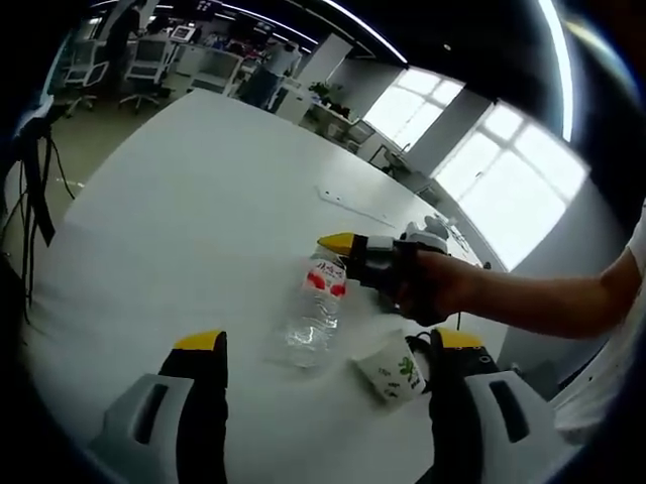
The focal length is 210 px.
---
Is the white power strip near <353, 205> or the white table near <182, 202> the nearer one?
the white table
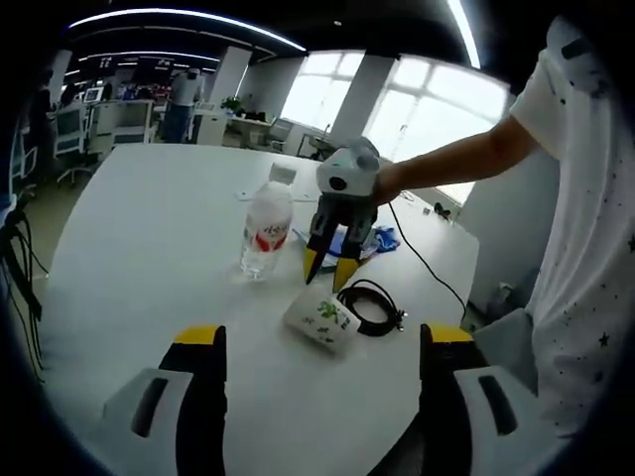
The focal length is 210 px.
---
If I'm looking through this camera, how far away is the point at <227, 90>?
about 4.217 m
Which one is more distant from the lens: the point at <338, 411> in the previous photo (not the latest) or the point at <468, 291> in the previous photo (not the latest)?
the point at <468, 291> in the previous photo (not the latest)
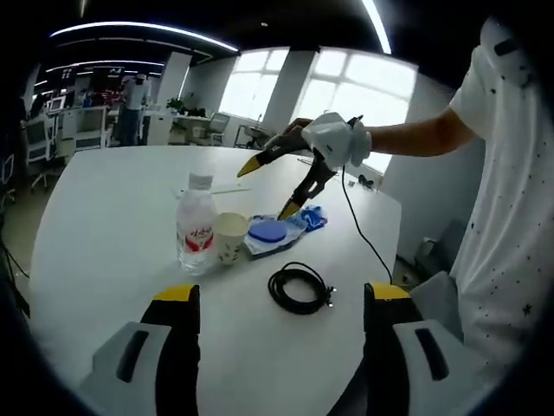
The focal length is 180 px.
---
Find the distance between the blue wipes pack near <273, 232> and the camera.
about 0.446 m
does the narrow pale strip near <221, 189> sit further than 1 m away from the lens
nope
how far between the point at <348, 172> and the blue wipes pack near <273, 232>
about 2.312 m
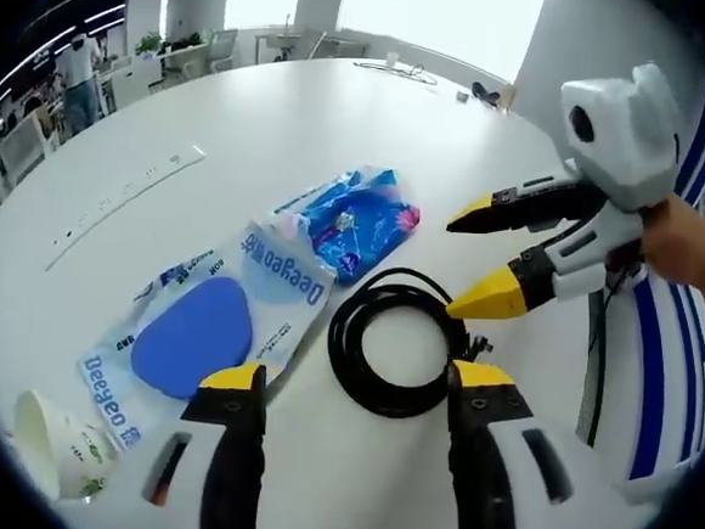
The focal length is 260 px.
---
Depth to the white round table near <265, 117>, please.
about 0.392 m
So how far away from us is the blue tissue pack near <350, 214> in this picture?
about 0.238 m
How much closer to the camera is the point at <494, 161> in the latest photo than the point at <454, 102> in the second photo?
1.400 m
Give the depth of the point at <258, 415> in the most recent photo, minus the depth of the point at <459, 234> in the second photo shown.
-1.205 m
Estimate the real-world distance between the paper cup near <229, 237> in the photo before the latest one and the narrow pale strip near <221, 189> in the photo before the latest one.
about 0.352 m
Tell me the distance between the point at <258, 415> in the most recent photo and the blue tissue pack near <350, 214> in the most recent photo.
about 0.193 m
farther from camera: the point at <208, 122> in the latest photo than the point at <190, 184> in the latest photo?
yep
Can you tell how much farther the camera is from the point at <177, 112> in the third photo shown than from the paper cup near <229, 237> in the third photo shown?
about 2.402 m
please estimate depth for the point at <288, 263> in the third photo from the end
about 0.371 m
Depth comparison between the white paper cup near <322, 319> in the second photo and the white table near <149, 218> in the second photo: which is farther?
the white table
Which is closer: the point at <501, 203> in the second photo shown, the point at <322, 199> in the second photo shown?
the point at <322, 199> in the second photo shown
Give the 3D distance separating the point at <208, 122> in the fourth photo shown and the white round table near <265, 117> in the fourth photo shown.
about 0.112 m
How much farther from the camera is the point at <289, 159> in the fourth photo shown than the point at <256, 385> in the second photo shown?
0.140 m
